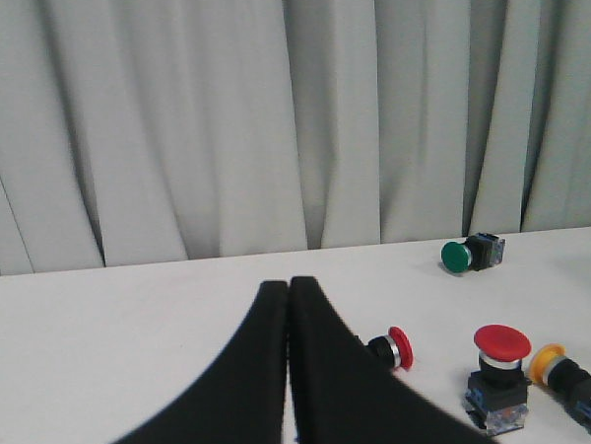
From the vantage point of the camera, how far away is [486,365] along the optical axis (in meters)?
0.36

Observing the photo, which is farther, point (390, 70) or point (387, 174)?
point (387, 174)

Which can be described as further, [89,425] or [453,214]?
[453,214]

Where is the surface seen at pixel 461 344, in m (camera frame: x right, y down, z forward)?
(0.159, 0.117, 0.471)

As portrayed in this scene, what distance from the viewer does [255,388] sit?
0.07m

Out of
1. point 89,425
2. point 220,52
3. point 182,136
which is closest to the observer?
point 89,425

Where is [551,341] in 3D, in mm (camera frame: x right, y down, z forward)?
(244, 114, 470)

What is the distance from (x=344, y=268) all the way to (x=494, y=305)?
0.589ft

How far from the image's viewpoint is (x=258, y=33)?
536mm

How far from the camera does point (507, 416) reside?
359mm

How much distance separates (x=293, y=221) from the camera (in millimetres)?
640

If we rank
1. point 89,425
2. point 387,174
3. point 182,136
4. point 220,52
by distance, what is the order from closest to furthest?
point 89,425 → point 220,52 → point 182,136 → point 387,174

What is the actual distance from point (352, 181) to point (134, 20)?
315 mm

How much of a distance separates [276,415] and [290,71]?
0.54m

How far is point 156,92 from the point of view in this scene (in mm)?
563

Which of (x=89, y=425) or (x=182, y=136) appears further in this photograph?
(x=182, y=136)

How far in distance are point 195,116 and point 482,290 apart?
15.47 inches

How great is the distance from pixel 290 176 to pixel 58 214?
293 mm

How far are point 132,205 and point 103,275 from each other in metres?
0.10

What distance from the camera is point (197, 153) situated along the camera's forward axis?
0.60 metres

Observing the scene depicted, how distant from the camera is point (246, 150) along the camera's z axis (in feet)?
1.95

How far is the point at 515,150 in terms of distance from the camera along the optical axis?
63.1cm

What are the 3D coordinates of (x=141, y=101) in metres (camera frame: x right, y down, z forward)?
(-0.180, -0.141, 0.563)
